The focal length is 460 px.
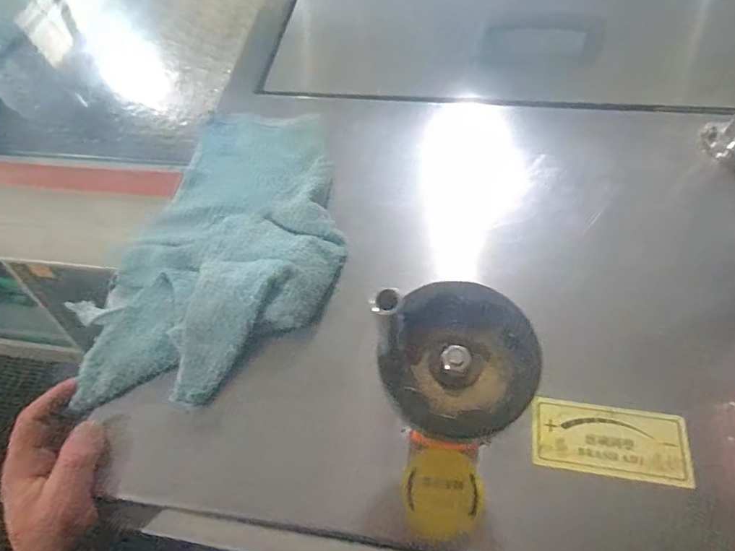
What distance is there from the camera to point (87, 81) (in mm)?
937

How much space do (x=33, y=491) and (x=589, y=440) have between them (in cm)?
40.7

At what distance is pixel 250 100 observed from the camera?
0.552 meters

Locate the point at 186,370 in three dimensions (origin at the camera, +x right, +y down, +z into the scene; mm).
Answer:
(-142, 74, 366)

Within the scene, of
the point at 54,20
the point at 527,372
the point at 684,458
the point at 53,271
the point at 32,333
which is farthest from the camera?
the point at 32,333

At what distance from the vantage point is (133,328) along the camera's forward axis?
390 mm

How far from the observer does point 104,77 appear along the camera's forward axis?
0.963 metres

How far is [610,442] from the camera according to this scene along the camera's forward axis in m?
0.335

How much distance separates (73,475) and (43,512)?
1.07 inches

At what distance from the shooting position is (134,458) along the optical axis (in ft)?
1.168

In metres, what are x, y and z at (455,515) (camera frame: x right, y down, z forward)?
(0.062, 0.167, 0.320)

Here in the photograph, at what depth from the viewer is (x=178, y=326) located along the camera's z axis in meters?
0.378

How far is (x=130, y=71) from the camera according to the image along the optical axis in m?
1.012

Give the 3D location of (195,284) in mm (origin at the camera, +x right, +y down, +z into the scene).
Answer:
(-145, 8, 391)

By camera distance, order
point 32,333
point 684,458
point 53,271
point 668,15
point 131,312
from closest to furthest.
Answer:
point 684,458 < point 131,312 < point 668,15 < point 53,271 < point 32,333

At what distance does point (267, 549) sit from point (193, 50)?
95.8 centimetres

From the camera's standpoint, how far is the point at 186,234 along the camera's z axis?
43.7cm

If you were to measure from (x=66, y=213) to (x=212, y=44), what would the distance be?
472 mm

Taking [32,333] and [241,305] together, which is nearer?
[241,305]

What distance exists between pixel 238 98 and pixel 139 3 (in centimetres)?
66.0

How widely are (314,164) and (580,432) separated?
1.091 ft

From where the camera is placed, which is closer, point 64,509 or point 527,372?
point 527,372

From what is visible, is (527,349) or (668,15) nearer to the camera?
(527,349)
